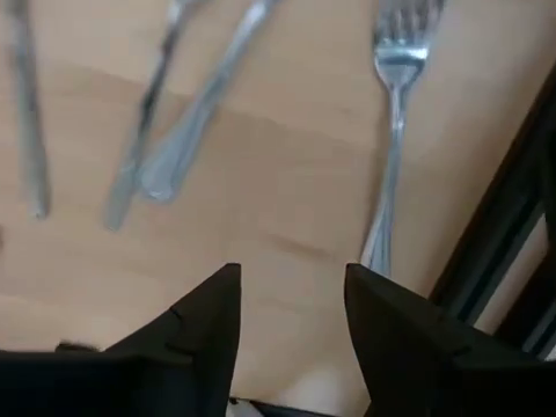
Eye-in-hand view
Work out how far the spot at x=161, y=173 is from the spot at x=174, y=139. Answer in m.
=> 0.020
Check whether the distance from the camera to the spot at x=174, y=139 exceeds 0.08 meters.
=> Yes.
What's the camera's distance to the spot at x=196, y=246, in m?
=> 0.211
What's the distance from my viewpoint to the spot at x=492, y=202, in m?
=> 0.207
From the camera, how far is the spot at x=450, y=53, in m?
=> 0.182
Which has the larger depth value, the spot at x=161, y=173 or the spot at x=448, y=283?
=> spot at x=448, y=283
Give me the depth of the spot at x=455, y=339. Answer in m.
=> 0.064
